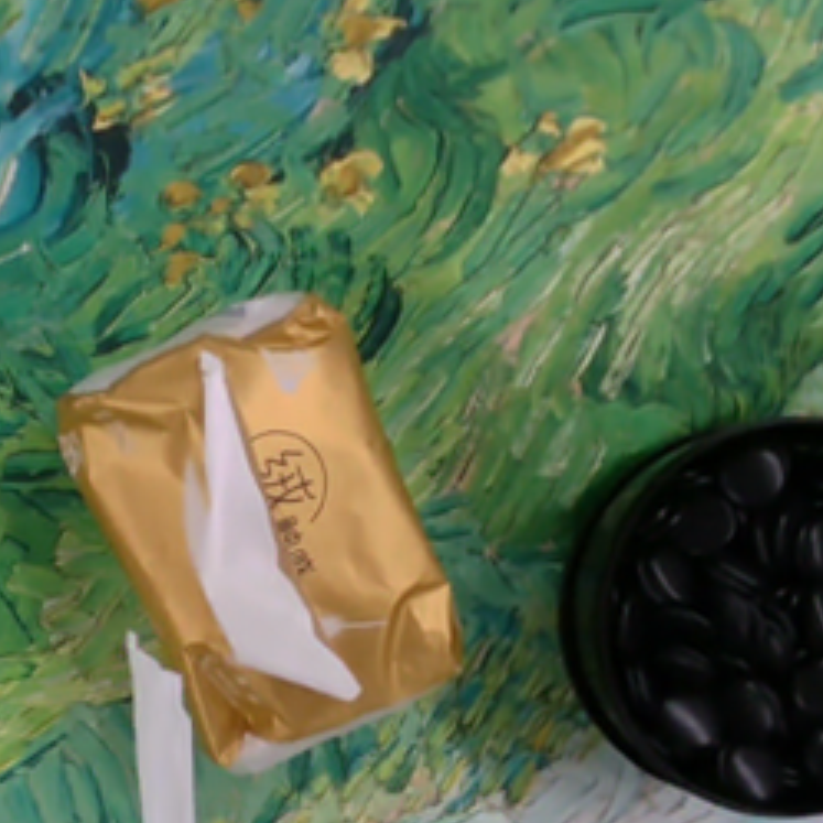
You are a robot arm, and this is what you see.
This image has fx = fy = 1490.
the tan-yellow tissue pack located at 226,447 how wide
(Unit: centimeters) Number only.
9.0

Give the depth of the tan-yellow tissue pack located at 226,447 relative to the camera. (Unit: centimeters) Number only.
44.3

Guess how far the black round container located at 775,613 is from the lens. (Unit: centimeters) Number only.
48.1

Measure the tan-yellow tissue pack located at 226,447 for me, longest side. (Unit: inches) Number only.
5.2

